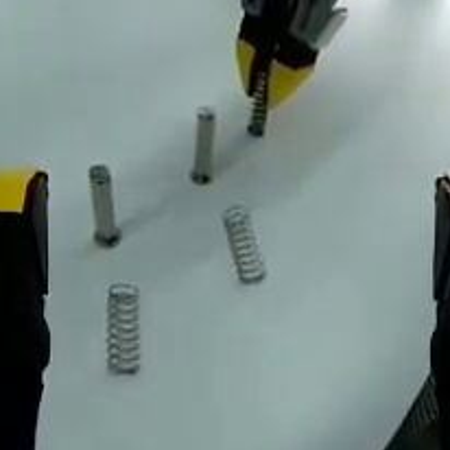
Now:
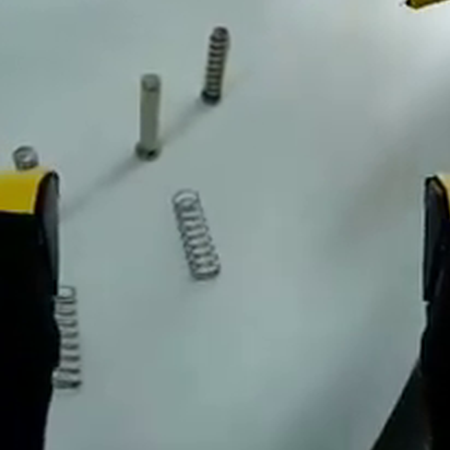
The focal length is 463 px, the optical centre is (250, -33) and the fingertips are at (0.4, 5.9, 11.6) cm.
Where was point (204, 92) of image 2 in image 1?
[249, 127]
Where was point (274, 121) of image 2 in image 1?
[315, 149]
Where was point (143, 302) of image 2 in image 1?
[197, 304]
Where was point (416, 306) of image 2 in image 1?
[430, 307]
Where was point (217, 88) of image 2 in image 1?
[261, 124]
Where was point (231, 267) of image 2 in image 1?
[277, 273]
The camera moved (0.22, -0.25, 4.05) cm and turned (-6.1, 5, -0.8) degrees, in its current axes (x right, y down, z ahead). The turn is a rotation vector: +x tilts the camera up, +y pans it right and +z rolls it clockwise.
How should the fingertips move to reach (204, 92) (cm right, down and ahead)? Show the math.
Match in image 1: (249, 127)
Lens distortion: too large to triangulate
Estimated depth ≈ 32.8 cm
Right of the camera ≈ -3.4 cm
Down from the camera ≈ 9.2 cm
Offset = (right, down, depth) − fingertips = (-3.4, 9.2, 32.8) − (0.4, 5.9, 11.6) = (-3.8, 3.3, 21.2) cm
Between the fingers? no
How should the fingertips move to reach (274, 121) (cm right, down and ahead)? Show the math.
Match in image 1: (315, 149)
Lens distortion: too large to triangulate
Estimated depth ≈ 31.9 cm
Right of the camera ≈ 1.7 cm
Down from the camera ≈ 11.1 cm
Offset = (right, down, depth) − fingertips = (1.7, 11.1, 31.9) − (0.4, 5.9, 11.6) = (1.3, 5.2, 20.3) cm
Between the fingers? no
